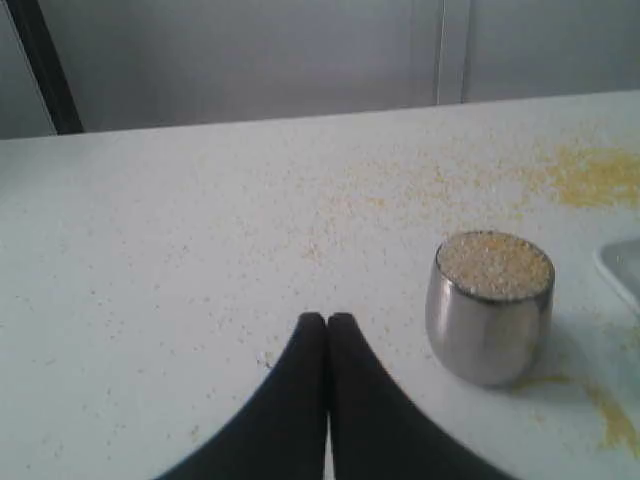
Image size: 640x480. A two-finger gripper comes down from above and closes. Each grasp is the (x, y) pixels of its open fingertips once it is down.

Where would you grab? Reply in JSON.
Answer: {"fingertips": [[414, 286], [569, 317]]}

